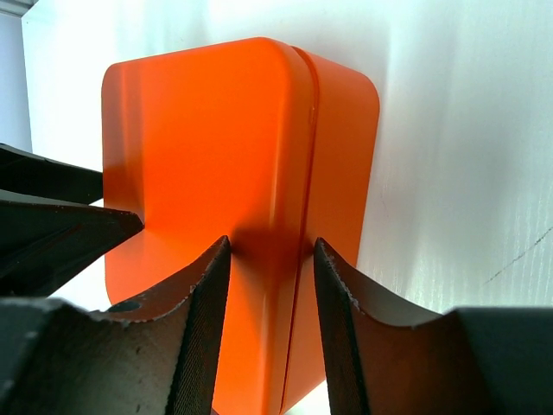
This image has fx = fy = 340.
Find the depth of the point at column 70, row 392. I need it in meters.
0.038 meters
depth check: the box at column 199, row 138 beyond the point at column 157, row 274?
No
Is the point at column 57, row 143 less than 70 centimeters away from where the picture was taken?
Yes
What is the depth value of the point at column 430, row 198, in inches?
6.2 inches
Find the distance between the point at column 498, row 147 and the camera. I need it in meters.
0.137 meters
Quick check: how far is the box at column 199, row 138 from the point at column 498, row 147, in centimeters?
12.7 centimeters
